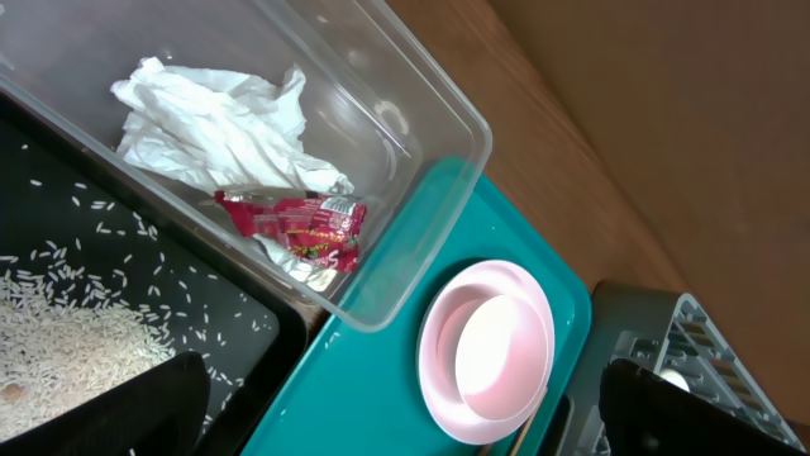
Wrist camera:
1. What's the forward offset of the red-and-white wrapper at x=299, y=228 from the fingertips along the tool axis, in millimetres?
196
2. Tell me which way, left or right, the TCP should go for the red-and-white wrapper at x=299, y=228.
left
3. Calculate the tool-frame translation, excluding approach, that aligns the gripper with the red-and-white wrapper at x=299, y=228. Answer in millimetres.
78 left and 58 down
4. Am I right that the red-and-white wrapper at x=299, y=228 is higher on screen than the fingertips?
yes
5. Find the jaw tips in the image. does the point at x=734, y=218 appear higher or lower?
higher
